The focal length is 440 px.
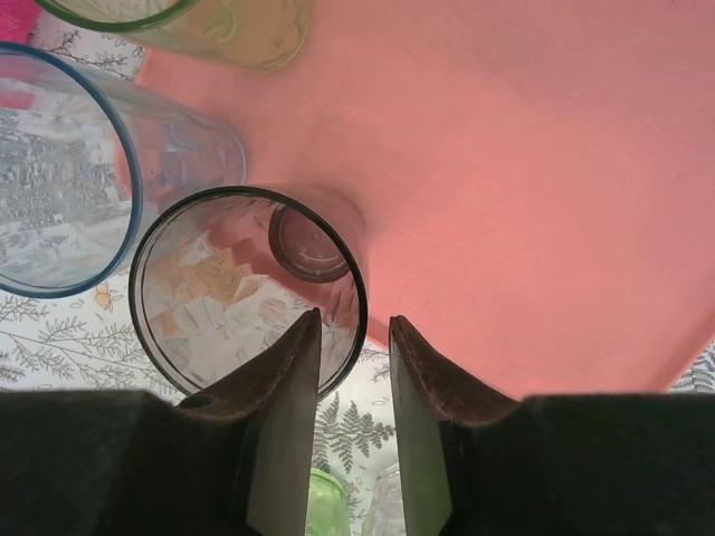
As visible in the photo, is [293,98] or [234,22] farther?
[293,98]

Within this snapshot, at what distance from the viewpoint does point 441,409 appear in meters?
0.070

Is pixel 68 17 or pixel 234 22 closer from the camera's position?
pixel 68 17

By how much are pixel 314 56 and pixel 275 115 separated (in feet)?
0.135

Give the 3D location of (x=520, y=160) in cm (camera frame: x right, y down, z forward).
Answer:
(9.5, -6.3, 26.0)

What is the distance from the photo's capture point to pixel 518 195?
266mm

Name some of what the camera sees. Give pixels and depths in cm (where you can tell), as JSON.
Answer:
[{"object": "smoky glass", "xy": [223, 302]}, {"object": "glasses", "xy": [240, 285]}, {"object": "tray", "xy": [536, 168], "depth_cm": 26.1}]

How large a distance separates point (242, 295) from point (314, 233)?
0.076 meters

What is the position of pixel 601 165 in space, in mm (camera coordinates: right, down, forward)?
(143, -59, 257)

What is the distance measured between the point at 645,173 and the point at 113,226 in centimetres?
33.9

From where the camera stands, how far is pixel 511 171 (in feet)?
0.861

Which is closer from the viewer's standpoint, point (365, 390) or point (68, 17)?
point (68, 17)

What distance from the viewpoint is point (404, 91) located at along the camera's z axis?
0.842ft

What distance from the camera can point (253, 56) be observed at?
0.205 m

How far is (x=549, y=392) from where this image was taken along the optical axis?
296 millimetres

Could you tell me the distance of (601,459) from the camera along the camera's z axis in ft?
0.106

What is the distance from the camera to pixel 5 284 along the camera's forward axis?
15.5 cm

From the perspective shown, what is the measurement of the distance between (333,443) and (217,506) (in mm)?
288
